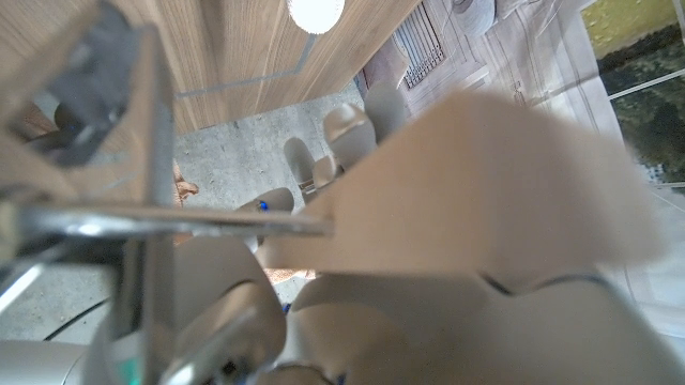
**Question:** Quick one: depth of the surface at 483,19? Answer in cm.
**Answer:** About 47.0cm

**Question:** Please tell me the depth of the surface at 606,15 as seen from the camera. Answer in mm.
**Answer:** About 333mm

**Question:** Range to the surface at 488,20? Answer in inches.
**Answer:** About 18.3in

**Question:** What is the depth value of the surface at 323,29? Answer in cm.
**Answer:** About 29.7cm

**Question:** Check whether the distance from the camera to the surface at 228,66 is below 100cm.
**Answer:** Yes

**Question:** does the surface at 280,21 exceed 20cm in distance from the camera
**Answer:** Yes

